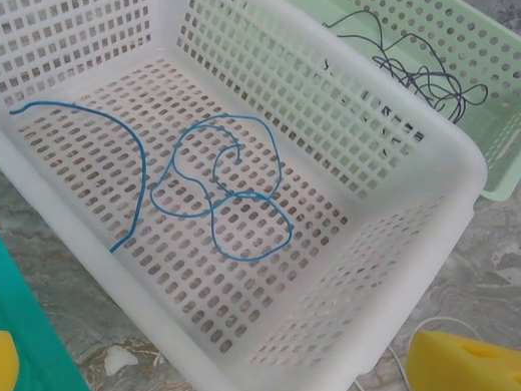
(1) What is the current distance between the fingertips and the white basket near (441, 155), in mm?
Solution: 273 mm
